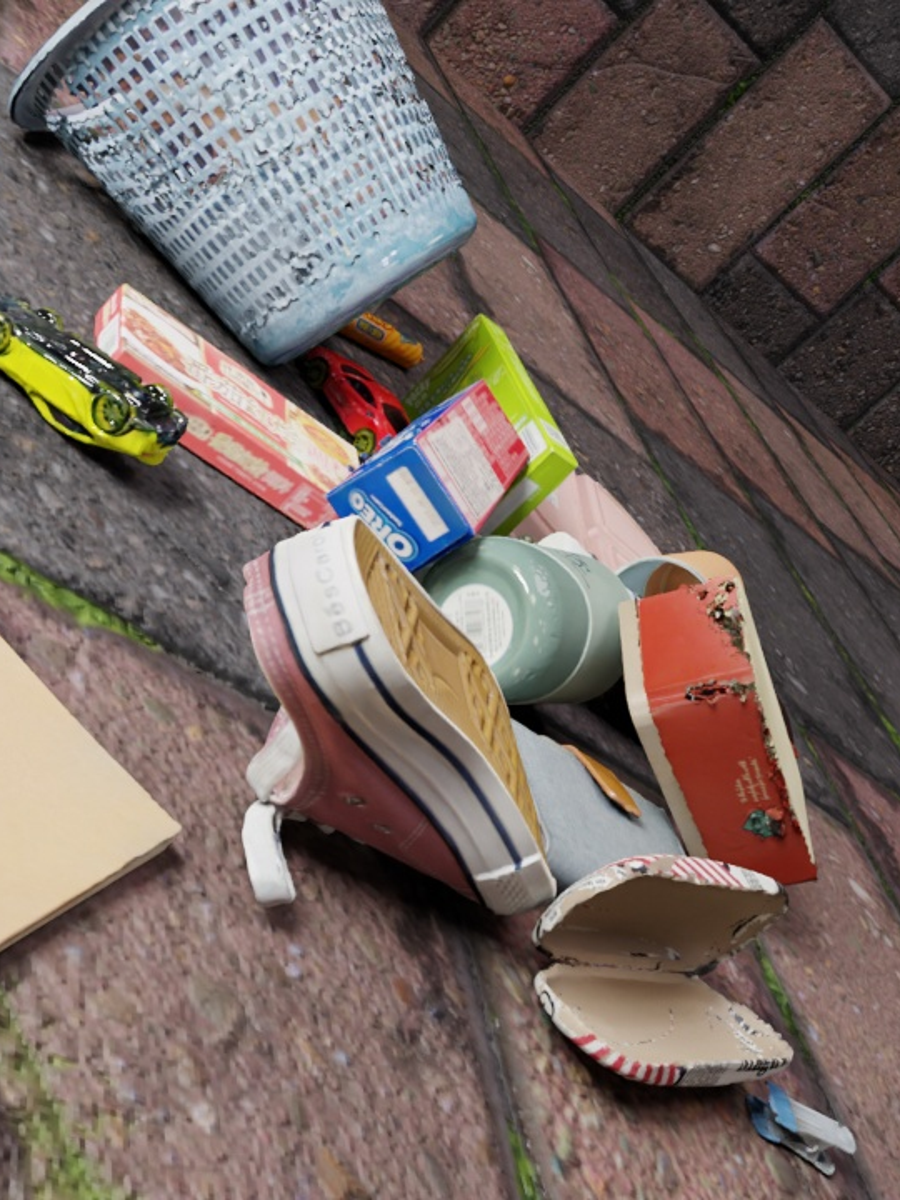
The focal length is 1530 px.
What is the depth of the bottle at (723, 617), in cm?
88.8
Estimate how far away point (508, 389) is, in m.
0.955
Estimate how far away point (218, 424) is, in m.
0.749
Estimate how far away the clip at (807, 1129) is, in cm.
68.7
